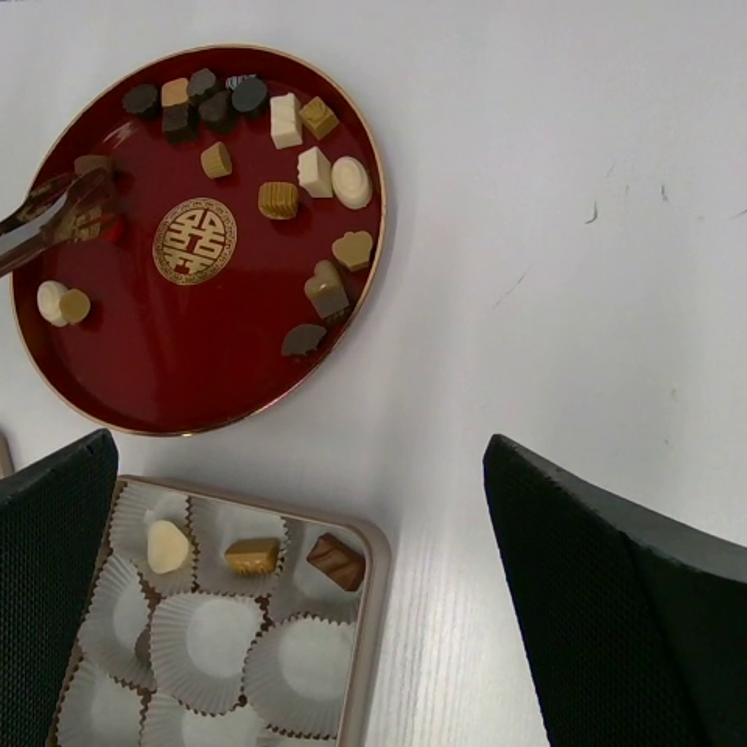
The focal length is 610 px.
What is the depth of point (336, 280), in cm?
40.6
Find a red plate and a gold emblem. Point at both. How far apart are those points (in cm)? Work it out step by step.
Red plate: pixel (170, 358), depth ≈ 44.6 cm
Gold emblem: pixel (198, 234), depth ≈ 46.1 cm
Gap across the image ≈ 9.6 cm
Depth gap = 46.1 - 44.6 = 1.5 cm
Total distance = √(gap across the image² + depth gap²) = √(9.6² + 1.5²) = 9.7 cm
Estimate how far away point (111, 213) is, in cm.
47.5
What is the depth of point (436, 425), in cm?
38.4
